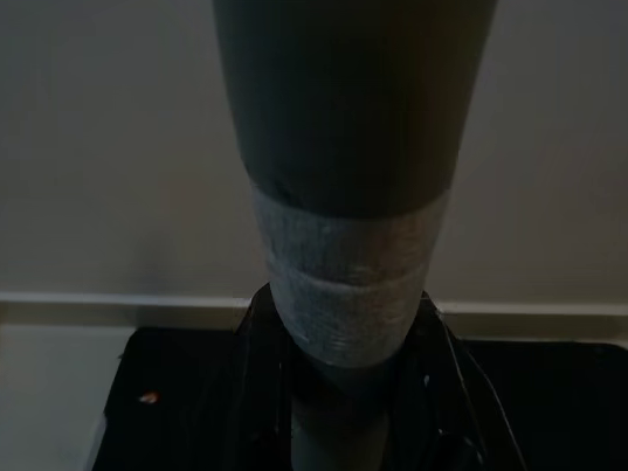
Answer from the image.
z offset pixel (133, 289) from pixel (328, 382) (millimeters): 752
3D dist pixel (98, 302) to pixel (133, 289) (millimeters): 74
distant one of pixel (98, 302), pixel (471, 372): pixel (98, 302)
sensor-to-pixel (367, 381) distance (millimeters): 72
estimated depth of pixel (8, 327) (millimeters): 871
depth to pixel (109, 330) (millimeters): 875
